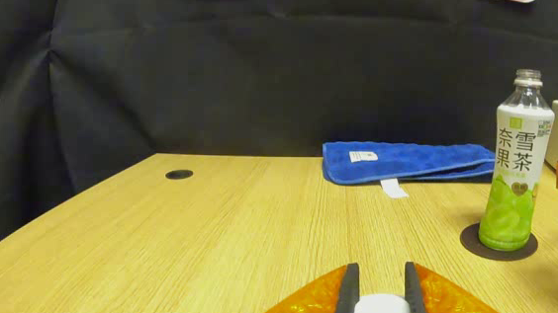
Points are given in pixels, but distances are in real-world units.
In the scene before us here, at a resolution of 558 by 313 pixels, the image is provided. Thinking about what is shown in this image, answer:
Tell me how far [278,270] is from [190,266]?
0.099 meters

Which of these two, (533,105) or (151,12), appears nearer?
(533,105)

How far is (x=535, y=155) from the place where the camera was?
0.752 ft

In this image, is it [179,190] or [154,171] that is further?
[154,171]

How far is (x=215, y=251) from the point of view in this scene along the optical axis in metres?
0.358

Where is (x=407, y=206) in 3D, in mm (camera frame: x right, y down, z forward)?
(186, 88, 437)

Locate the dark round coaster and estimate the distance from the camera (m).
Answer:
(477,245), 0.297 m

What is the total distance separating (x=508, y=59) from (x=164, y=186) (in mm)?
726

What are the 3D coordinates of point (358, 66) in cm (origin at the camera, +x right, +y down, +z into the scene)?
(15.2, -20.3, 59.0)

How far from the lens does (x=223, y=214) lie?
0.459 metres

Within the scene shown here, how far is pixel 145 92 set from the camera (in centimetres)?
69.2

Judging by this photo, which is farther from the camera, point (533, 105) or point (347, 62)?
point (347, 62)

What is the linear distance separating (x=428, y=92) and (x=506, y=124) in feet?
1.155

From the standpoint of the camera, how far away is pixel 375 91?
599 mm

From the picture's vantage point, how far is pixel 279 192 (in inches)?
21.24

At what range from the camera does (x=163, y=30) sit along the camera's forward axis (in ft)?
2.081

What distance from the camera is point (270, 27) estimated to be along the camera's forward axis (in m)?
0.607

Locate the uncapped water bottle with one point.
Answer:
[518, 170]

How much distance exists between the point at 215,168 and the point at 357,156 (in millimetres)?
301
